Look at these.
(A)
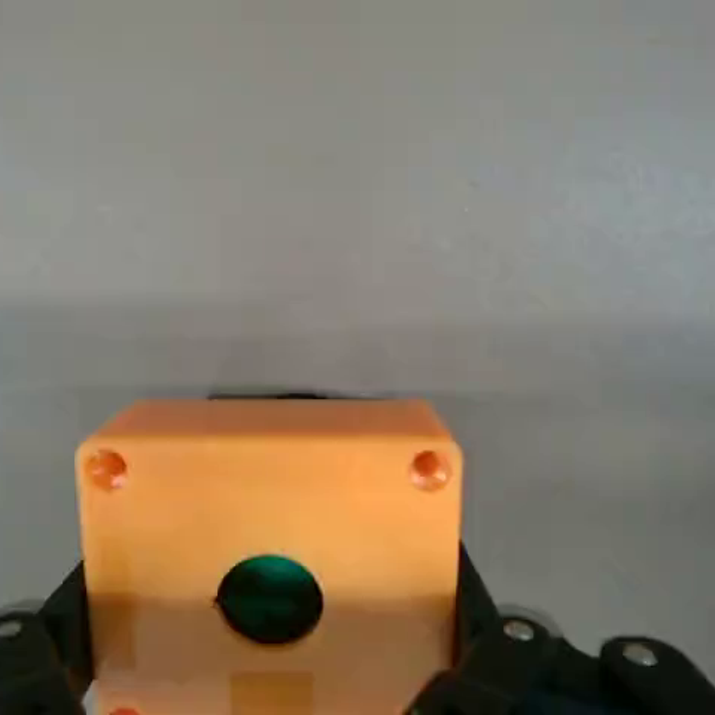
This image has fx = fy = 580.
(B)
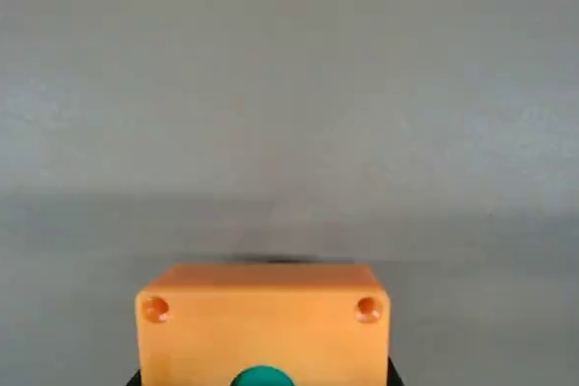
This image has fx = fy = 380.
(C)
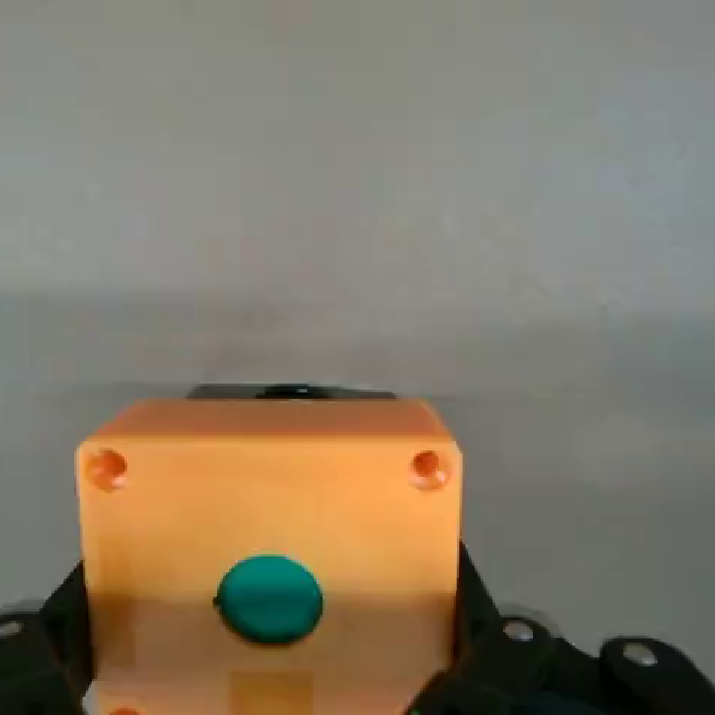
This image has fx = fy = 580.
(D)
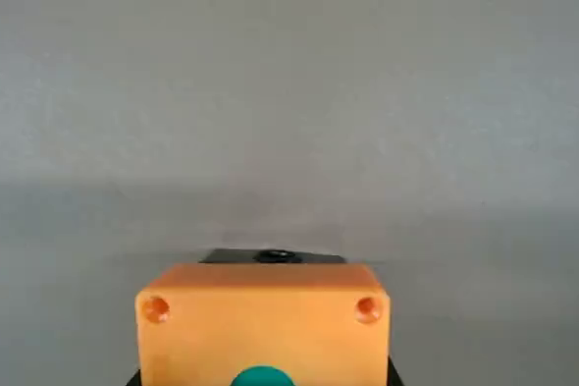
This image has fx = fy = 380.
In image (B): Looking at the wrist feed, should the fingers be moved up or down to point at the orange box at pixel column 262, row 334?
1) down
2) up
2

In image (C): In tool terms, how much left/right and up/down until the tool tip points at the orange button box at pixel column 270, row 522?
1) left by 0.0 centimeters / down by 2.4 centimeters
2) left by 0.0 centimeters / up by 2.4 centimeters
2

